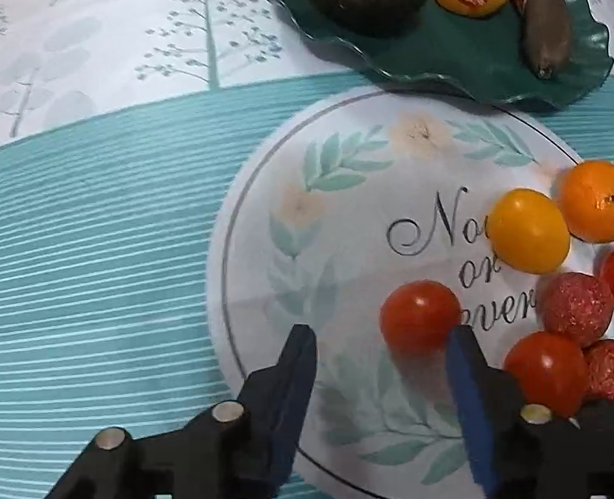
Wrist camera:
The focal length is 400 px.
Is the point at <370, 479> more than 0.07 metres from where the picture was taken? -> yes
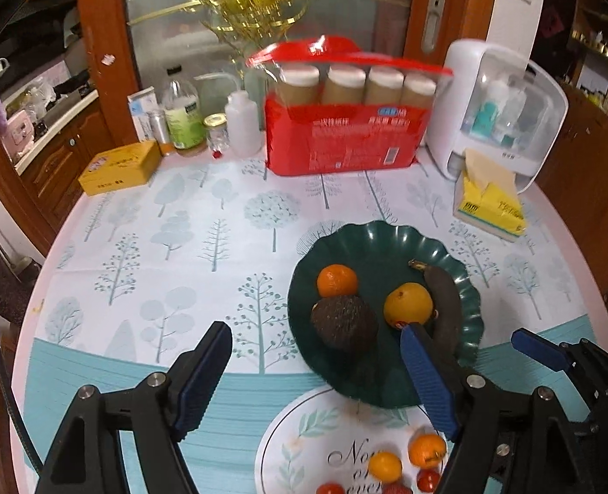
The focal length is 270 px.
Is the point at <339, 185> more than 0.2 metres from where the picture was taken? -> yes
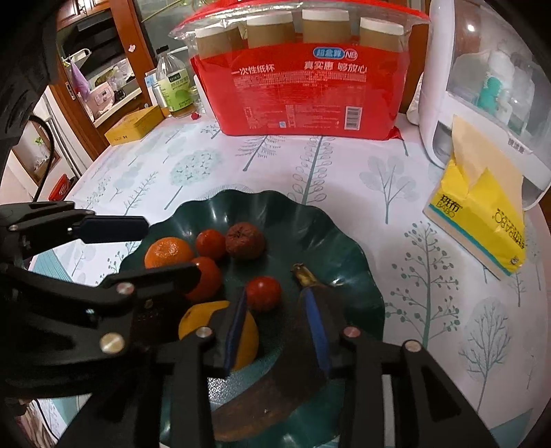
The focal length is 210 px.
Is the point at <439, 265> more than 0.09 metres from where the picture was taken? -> yes
